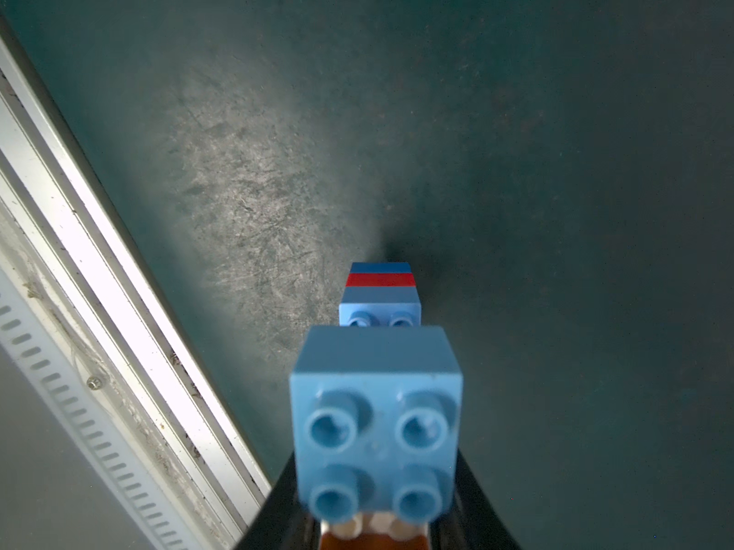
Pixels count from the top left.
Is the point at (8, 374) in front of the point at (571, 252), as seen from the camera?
No.
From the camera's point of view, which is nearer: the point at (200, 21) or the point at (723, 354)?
The point at (200, 21).
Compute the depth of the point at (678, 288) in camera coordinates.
21.2 cm.
